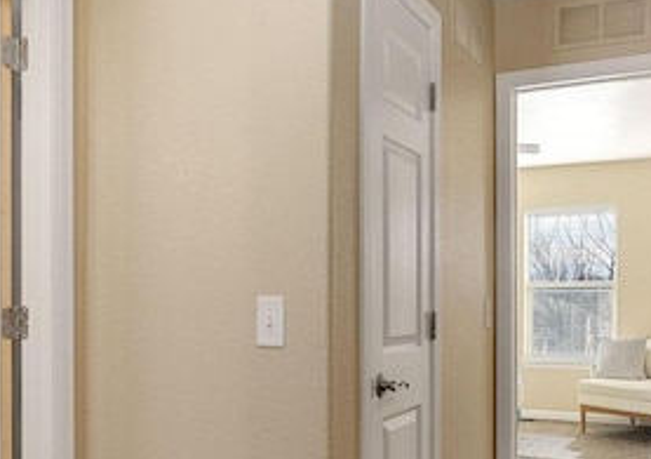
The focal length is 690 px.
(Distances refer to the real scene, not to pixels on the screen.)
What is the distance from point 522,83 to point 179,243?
1.76m

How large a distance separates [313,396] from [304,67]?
2.53 feet

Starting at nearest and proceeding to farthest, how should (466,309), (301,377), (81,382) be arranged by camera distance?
(301,377) < (81,382) < (466,309)

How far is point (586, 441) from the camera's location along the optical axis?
5.30 metres

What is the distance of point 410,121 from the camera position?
2.13 metres

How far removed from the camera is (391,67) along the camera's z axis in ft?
6.62

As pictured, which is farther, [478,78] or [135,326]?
[478,78]

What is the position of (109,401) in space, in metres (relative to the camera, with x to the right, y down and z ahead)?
(-0.58, 0.47, 1.91)

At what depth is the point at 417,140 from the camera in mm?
2172

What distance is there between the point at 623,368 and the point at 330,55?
4.99m

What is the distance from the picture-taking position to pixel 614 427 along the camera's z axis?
5.76 m

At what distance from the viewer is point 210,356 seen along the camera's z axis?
1.75 meters

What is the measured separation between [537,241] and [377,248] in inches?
205

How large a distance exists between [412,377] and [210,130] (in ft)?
2.96

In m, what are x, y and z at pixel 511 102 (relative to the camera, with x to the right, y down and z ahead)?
(0.79, -0.52, 2.95)

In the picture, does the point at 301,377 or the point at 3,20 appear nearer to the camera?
the point at 301,377

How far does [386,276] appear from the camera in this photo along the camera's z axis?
75.1 inches

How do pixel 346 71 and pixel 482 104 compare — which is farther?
pixel 482 104

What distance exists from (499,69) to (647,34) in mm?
596

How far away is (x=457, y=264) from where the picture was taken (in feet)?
8.15

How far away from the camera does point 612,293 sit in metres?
6.22

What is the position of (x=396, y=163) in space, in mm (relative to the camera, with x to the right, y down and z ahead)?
(210, -180, 2017)

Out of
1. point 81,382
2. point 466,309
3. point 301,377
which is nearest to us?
point 301,377
